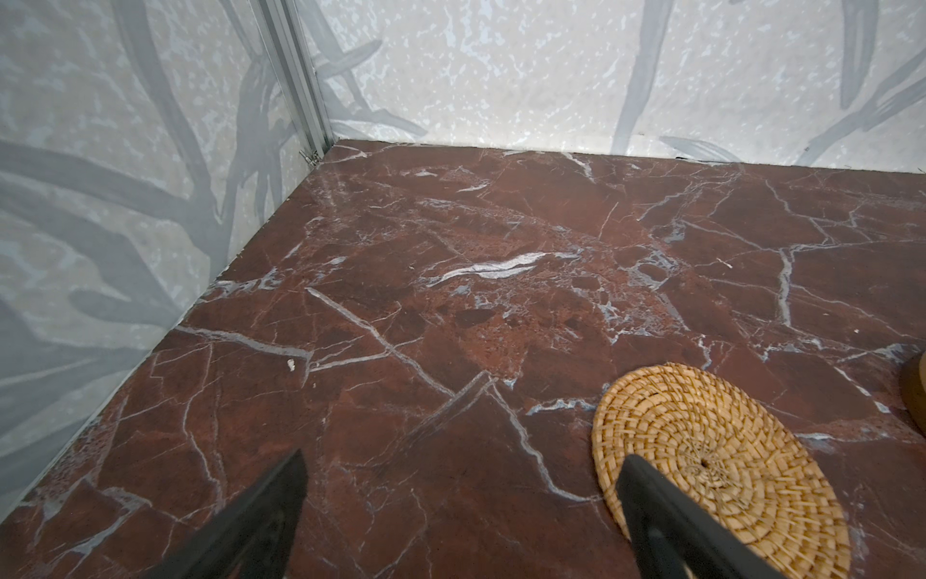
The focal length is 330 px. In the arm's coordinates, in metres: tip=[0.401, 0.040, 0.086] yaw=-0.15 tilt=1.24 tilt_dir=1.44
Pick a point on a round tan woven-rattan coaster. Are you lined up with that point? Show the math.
Round tan woven-rattan coaster: at (673, 415)
Spot straight below the gripper: (465, 533)
Error right in the picture ~ 0.113 m
Error up in the picture ~ 0.047 m
Picture right, in the arm's axes = (cos(yaw), sin(yaw)) = (cos(-0.15), sin(-0.15)) = (0.989, -0.149)
Picture up, in the arm's axes = (-sin(yaw), cos(yaw)) = (0.149, 0.989)
Move = error right * picture right + error up * picture up = 0.113 * (0.989, -0.149) + 0.047 * (0.149, 0.989) = (0.119, 0.030) m
Goal = tip + move = (0.401, 0.040) + (0.119, 0.030) = (0.520, 0.070) m
Distance to move = sqrt(0.119**2 + 0.030**2) = 0.123 m
Lined up (within 0.02 m)? 0.123 >= 0.02, so no
